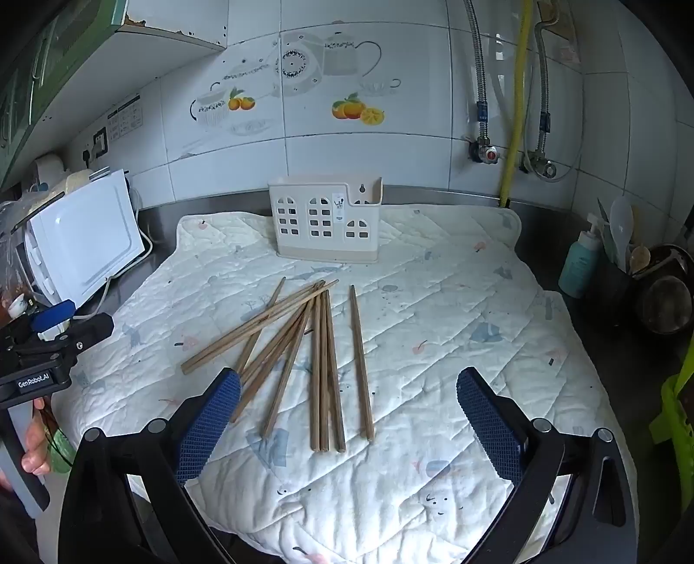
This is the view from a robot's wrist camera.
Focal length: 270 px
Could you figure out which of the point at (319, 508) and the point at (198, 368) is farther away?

The point at (198, 368).

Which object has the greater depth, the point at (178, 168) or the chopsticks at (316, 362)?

The point at (178, 168).

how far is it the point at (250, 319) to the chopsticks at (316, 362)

12.4 centimetres.

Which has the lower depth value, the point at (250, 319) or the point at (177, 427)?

The point at (177, 427).

